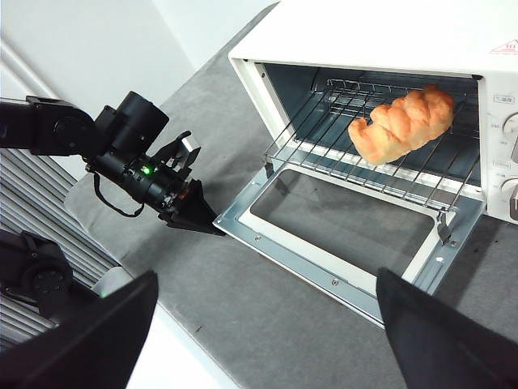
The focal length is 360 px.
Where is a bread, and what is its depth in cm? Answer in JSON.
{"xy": [416, 117], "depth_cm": 36.6}
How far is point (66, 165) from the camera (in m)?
1.425
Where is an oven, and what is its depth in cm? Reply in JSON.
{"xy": [333, 216], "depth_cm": 48.8}
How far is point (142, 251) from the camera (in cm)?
59.6
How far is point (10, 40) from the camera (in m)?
1.138
